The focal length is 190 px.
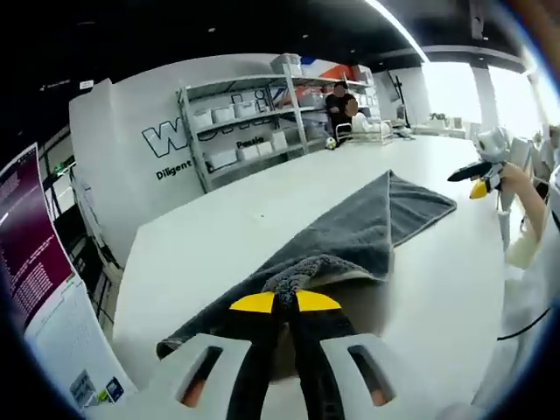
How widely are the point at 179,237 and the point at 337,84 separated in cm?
328.1

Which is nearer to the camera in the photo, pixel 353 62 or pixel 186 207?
pixel 186 207

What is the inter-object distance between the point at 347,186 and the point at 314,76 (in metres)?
3.140

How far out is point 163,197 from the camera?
218.1 cm

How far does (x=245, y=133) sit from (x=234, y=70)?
1.174 m

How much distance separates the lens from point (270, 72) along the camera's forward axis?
9.059 ft

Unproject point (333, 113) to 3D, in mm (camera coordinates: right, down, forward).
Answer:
(764, -1459, 2470)

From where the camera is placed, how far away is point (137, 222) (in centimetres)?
196.4

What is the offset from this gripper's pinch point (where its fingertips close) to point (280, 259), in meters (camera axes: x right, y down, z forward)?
(-0.002, 0.034, 0.184)

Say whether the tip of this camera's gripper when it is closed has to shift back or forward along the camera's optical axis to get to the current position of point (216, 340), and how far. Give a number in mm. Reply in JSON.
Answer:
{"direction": "back", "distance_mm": 69}

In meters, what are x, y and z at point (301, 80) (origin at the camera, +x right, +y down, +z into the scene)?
(0.312, -2.235, 2.628)

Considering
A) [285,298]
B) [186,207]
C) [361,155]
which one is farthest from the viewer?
[361,155]

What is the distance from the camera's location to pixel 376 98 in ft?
13.527

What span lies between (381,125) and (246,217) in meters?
1.163

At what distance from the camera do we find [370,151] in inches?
40.90

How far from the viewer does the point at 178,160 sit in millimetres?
2238

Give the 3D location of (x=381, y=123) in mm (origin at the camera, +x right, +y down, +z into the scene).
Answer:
(732, -637, 1132)

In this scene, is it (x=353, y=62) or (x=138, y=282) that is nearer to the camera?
(x=138, y=282)

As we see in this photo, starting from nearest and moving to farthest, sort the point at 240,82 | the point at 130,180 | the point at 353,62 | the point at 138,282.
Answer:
1. the point at 138,282
2. the point at 130,180
3. the point at 240,82
4. the point at 353,62

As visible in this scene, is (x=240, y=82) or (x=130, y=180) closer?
(x=130, y=180)

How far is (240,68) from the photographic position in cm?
240.5

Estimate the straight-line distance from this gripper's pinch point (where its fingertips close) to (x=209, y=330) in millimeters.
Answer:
159

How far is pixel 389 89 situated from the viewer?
1678 millimetres

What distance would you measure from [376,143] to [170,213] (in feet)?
4.746

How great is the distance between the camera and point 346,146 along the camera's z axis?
136.5 cm

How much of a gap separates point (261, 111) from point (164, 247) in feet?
9.475

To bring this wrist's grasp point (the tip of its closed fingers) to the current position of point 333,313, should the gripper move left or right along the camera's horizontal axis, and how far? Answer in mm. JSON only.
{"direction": "right", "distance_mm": 26}
